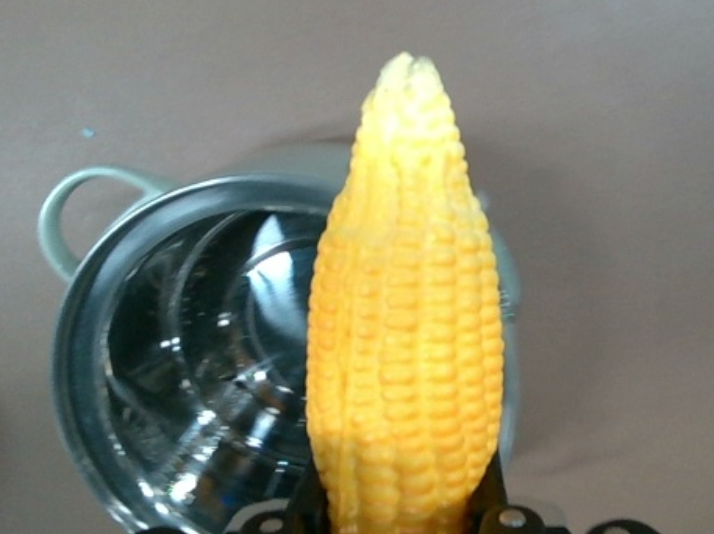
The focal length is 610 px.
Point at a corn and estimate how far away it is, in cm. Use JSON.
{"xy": [403, 306], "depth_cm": 12.1}
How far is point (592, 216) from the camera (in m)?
0.41
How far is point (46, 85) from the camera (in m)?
0.39
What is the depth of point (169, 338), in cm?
36.3
